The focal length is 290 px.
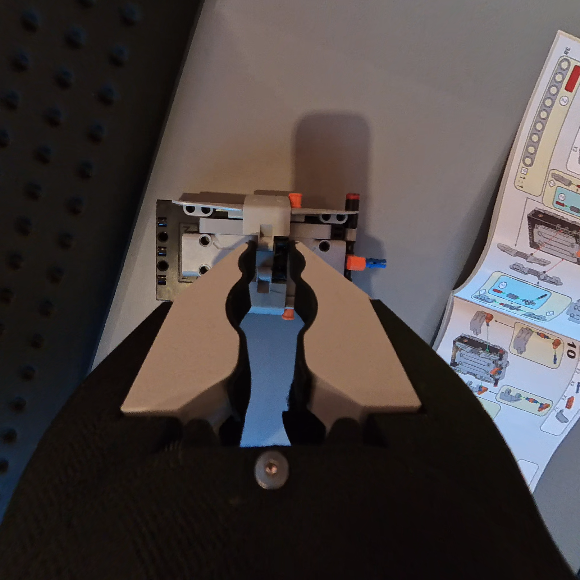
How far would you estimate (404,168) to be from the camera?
0.628 feet

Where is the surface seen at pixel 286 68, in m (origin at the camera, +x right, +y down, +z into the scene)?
(-0.003, -0.140, 0.172)

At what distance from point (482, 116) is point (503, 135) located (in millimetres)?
19

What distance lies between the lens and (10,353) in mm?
172

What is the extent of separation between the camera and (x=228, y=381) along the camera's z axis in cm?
7.1

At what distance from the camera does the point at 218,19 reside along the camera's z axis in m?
0.16

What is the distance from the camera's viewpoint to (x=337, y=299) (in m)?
0.10

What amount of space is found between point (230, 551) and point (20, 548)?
0.03 m

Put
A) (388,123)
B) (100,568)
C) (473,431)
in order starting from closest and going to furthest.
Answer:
1. (100,568)
2. (473,431)
3. (388,123)

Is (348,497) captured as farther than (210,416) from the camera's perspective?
No

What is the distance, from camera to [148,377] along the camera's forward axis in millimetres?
71

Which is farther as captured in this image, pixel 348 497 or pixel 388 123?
pixel 388 123

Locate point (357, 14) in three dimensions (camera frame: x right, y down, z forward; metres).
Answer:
(0.042, -0.172, 0.170)

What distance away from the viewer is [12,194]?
154mm

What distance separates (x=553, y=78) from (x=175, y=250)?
264mm

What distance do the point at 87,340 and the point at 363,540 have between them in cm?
19.8

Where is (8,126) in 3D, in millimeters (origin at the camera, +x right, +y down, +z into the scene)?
(-157, -91, 147)

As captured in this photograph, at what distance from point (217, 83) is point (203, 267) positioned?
118 millimetres

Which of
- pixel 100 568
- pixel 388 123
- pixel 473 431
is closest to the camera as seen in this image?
pixel 100 568

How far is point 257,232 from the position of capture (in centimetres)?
14.6

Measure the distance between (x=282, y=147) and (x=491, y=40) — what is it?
150 millimetres

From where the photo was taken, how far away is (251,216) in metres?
0.14
